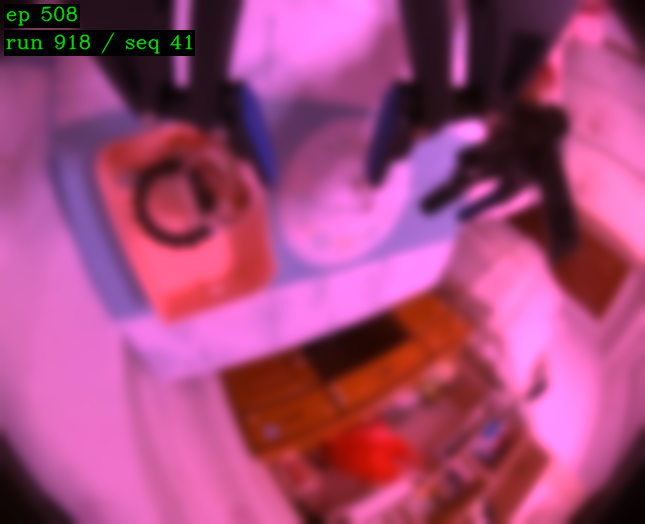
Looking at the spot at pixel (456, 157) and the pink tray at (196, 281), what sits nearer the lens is the spot at pixel (456, 157).
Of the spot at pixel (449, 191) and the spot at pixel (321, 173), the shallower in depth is the spot at pixel (449, 191).
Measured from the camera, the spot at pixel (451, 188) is 18 centimeters away.
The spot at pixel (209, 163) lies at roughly 17 centimeters from the camera.
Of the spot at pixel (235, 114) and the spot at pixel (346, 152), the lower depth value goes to the spot at pixel (235, 114).
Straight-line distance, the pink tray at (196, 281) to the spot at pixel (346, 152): 23 centimeters.
